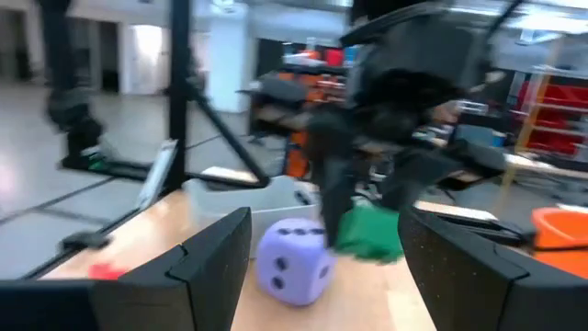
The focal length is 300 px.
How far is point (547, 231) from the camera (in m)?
0.34
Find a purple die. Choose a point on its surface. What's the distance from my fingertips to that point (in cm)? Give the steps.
Where the fingertips would meet: pixel (324, 217), depth: about 10.9 cm
Purple die: pixel (295, 263), depth: about 33.8 cm
Forward = object depth - fingertip depth = 33.8 - 10.9 = 22.9 cm
Right of the fingertips: about -1.0 cm
Down from the fingertips: about 9.1 cm
Distance = sqrt(forward^2 + right^2 + down^2) = sqrt(22.9^2 + (-1.0)^2 + 9.1^2) = 24.7 cm
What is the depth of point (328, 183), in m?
0.19
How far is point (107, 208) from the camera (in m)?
2.23
